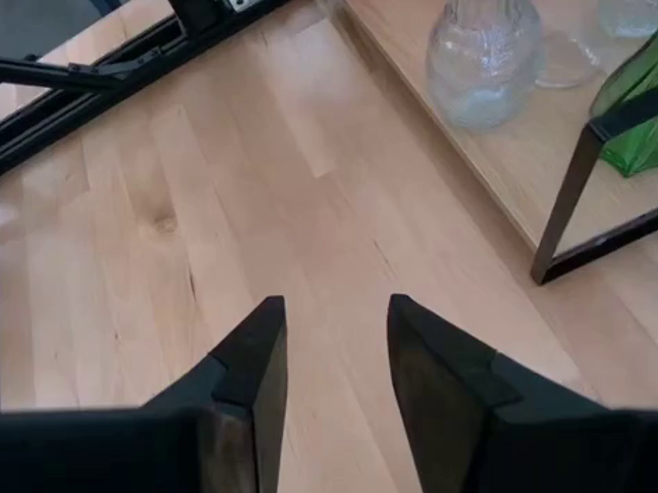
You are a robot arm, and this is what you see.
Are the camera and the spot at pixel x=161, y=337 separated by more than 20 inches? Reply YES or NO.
NO
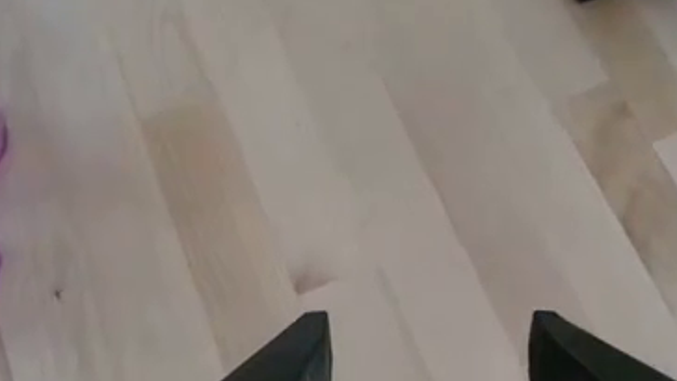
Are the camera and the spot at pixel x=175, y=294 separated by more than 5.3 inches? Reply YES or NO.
YES
